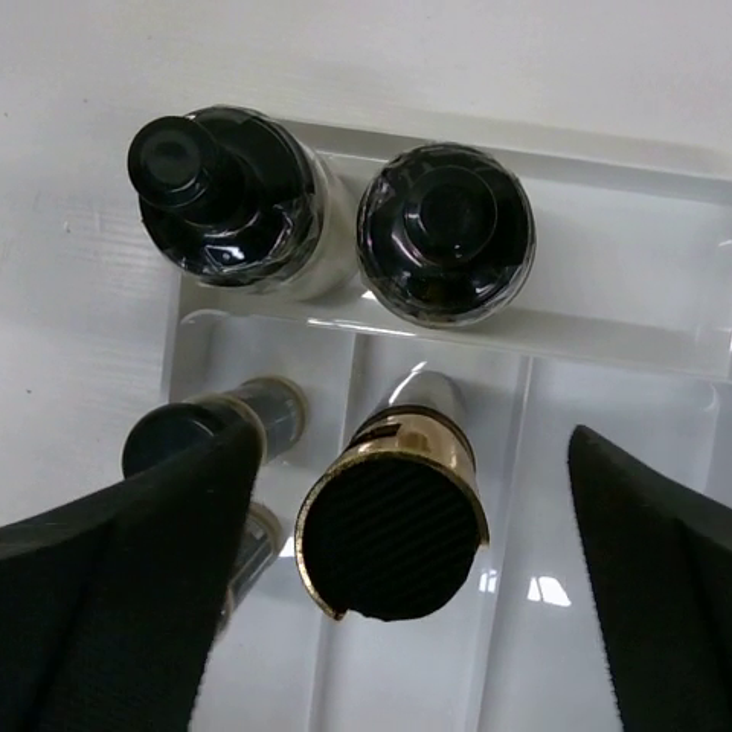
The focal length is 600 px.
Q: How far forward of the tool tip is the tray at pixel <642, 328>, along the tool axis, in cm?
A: Approx. 12cm.
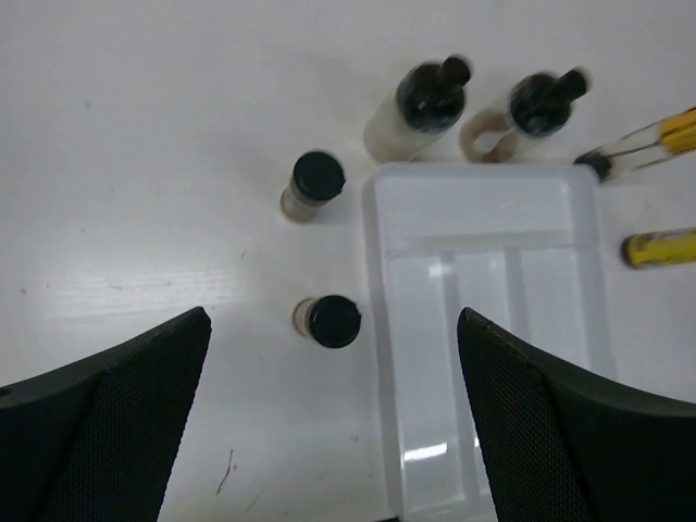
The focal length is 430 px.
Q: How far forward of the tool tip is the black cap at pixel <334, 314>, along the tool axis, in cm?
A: Approx. 9cm.
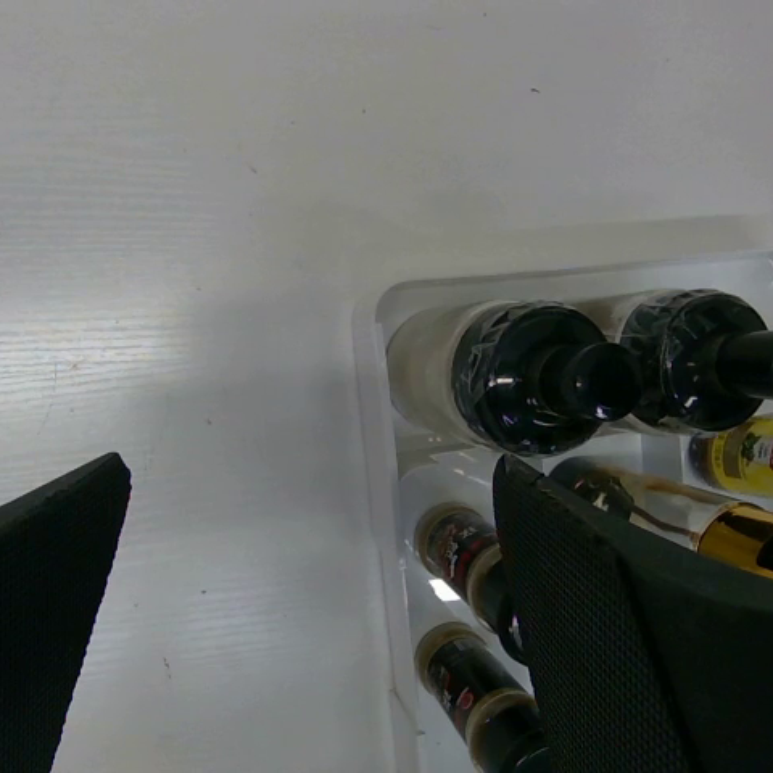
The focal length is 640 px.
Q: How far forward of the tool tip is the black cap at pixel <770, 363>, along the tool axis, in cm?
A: Approx. 6cm.
